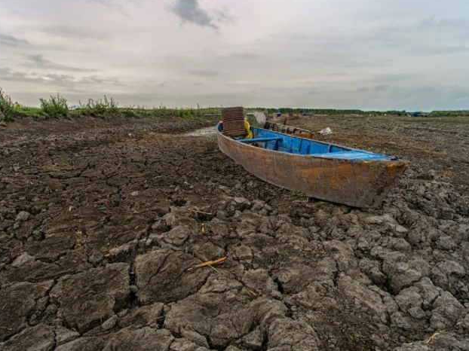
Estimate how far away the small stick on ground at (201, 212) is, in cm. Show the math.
Endpoints: (189, 208), (212, 215)
True size ≈ 36.0 cm
Apparent size = √((212 - 189)² + (215 - 208)²) = 24 px
Focal length ≈ 260 px
Depth = focal length · true size / apparent size = 260 · 36.0 / 24 = 390.0 cm
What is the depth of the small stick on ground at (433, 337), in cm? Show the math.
Endpoints: (424, 343), (440, 330)
True size ≈ 15.3 cm
Apparent size = √((440 - 424)² + (343 - 330)²) = 21 px
Depth = focal length · true size / apparent size = 260 · 15.3 / 21 = 189.4 cm
